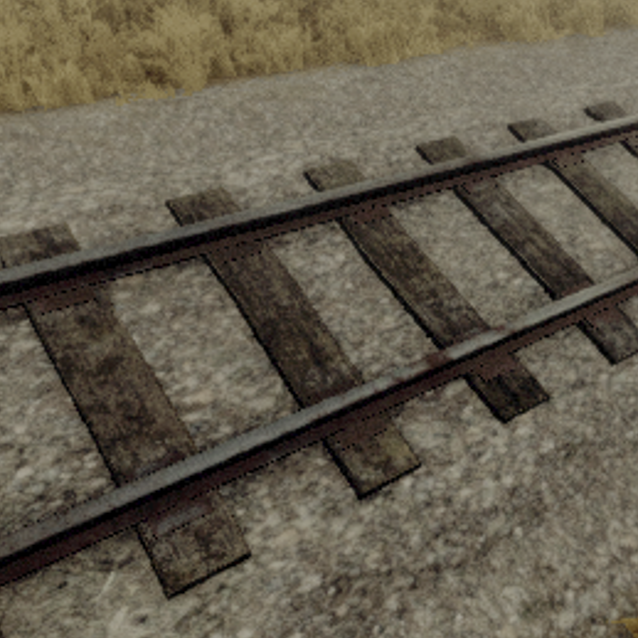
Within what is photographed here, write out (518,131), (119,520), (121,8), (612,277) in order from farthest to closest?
(121,8)
(518,131)
(612,277)
(119,520)

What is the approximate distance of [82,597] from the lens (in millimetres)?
3958

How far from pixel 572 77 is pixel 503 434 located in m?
4.93

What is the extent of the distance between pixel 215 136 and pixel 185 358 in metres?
2.32

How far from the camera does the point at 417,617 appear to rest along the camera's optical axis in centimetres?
415

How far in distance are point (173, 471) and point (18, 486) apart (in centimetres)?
74

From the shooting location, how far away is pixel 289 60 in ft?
25.6

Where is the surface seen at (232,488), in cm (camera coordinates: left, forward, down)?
(40, 436, 87)

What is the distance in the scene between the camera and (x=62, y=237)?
209 inches

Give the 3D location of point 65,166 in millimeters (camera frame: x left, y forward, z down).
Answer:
(1698, 6033, -1091)

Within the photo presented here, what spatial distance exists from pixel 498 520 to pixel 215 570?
1.56 m

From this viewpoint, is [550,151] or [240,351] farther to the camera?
[550,151]

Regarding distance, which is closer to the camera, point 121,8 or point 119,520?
point 119,520

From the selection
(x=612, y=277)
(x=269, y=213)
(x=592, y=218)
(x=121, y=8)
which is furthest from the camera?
(x=121, y=8)

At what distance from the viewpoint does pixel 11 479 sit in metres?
4.30

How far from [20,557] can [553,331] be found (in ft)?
10.8

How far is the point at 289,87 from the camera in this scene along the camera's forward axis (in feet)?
23.3

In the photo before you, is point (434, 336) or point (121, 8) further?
point (121, 8)

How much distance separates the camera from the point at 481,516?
446 cm

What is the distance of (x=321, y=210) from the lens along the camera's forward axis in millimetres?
5695

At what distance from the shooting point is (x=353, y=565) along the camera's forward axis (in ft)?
13.7

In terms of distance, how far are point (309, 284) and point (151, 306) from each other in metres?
0.97

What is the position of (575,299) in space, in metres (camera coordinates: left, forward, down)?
(-1.79, 5.26, -0.14)
